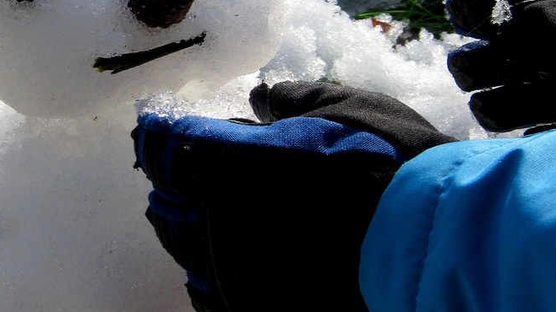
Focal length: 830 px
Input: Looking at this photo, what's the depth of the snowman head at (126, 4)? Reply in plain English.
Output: The distance from the camera to the snowman head at (126, 4) is 0.358 m.
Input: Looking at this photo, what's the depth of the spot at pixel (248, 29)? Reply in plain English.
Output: The distance from the camera to the spot at pixel (248, 29) is 0.379 m.
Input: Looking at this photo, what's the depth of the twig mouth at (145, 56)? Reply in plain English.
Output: The distance from the camera to the twig mouth at (145, 56) is 0.365 m.
